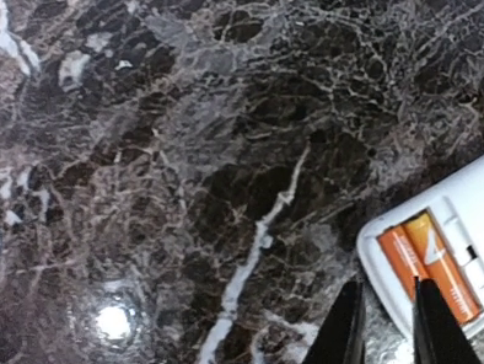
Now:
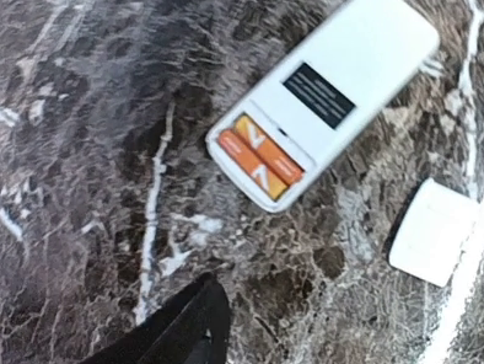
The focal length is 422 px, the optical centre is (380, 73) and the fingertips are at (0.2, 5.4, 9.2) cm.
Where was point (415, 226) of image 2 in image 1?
out of view
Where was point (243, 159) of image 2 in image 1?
[409, 275]
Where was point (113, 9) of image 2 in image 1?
out of view
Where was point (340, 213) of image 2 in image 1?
out of view
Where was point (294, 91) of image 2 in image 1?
out of view
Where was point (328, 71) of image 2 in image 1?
out of view
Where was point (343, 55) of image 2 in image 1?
out of view
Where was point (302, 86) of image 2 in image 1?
out of view
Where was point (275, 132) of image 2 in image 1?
[462, 249]
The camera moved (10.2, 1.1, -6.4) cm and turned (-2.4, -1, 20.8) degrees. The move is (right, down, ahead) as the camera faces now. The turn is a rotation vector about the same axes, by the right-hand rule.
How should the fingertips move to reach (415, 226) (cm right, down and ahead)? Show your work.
Same point in image 1: out of view, so can't triangulate
Depth: about 20.6 cm
Right of the camera: about 1.8 cm
Down from the camera: about 7.9 cm
Offset = (right, down, depth) - fingertips = (1.8, 7.9, 20.6) - (0.2, 5.4, 9.2) = (1.6, 2.5, 11.4) cm
Between the fingers? no
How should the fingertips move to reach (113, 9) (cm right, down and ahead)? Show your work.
Same point in image 1: out of view, so can't triangulate
Depth: about 23.2 cm
Right of the camera: about -17.2 cm
Down from the camera: about -4.1 cm
Offset = (right, down, depth) - fingertips = (-17.2, -4.1, 23.2) - (0.2, 5.4, 9.2) = (-17.4, -9.5, 14.0) cm
Between the fingers? no
